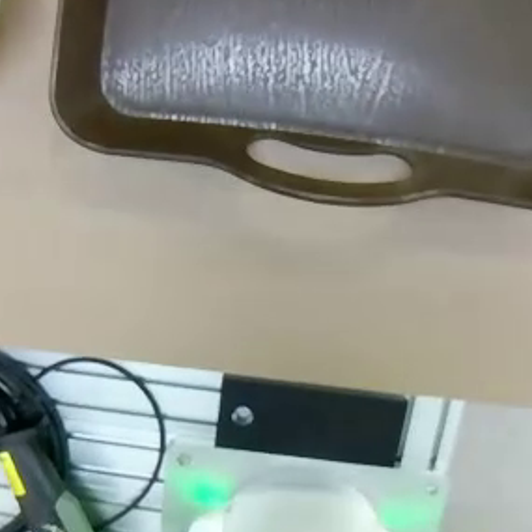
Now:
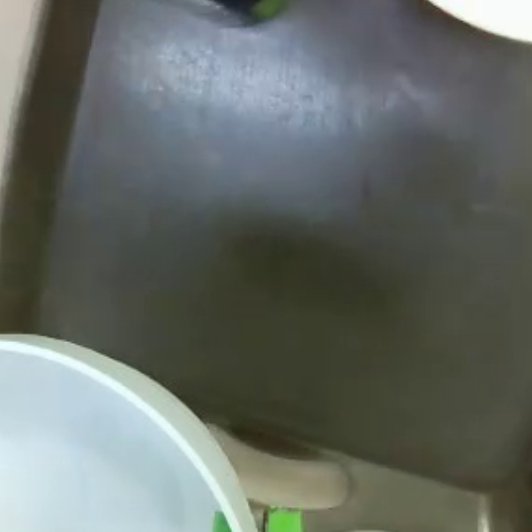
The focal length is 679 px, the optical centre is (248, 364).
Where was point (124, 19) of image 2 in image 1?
out of view
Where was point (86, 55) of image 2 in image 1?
out of view
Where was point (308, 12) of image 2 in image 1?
out of view
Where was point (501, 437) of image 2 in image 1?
[525, 108]
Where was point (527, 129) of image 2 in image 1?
out of view
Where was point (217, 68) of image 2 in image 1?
out of view
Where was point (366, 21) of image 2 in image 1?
out of view
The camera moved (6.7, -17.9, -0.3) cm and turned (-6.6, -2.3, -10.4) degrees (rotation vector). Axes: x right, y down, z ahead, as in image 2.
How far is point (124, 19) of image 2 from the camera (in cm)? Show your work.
Match in image 1: out of view, so can't triangulate
Estimated depth ~ 25.6 cm
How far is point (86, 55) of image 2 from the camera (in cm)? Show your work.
Match in image 1: out of view, so can't triangulate
Estimated depth ~ 26.4 cm
